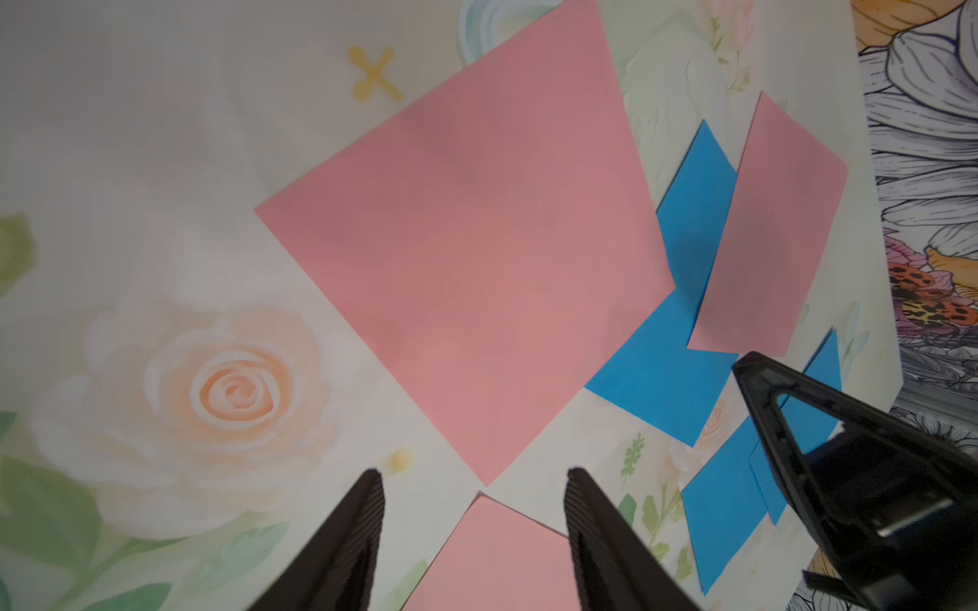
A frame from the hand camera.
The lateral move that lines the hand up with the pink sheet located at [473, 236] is 0.3 cm left.
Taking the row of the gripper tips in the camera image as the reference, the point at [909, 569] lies below it.
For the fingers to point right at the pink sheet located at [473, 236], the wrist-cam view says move up.
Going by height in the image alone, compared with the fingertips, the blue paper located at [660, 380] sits higher.
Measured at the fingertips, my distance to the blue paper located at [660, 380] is 21.7 cm.
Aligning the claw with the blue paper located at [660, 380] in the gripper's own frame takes 13.9 cm right and 8.4 cm down.
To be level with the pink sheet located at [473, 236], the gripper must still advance 9.9 cm.
